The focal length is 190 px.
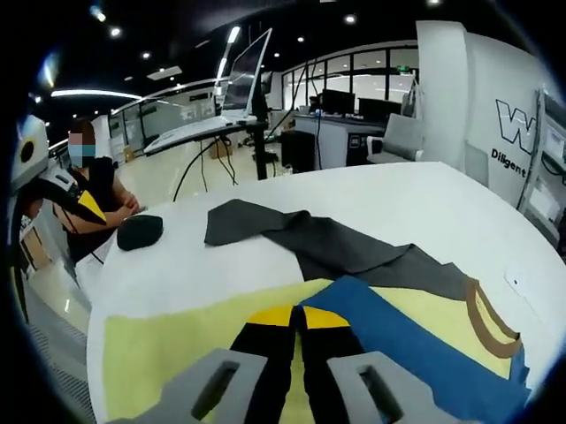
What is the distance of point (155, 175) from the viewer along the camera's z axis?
9.379ft

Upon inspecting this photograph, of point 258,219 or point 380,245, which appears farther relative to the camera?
point 258,219

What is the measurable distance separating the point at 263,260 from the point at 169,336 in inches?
5.27

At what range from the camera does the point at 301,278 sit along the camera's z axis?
18.5 centimetres

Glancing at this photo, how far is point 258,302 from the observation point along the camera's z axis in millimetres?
158

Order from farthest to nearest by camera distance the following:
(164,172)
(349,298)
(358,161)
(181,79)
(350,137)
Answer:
(181,79) > (164,172) > (358,161) > (350,137) > (349,298)

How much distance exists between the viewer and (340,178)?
0.402 metres

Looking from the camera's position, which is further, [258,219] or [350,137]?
[350,137]

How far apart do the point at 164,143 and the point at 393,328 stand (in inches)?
18.81

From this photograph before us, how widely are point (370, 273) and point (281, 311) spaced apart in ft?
0.390

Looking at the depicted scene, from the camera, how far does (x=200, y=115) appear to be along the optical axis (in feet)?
15.107

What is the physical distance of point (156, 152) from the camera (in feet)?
0.962

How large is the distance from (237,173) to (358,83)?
3095 millimetres

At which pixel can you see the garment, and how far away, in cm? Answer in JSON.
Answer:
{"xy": [354, 252], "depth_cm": 19.3}

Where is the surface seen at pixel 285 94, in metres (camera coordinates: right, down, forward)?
(-0.294, -4.310, 5.229)

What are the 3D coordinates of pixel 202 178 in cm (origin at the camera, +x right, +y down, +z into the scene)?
(-136.8, -63.8, 249.3)

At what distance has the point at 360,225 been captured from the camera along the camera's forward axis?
260 mm

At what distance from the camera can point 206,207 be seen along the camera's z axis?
1.000ft
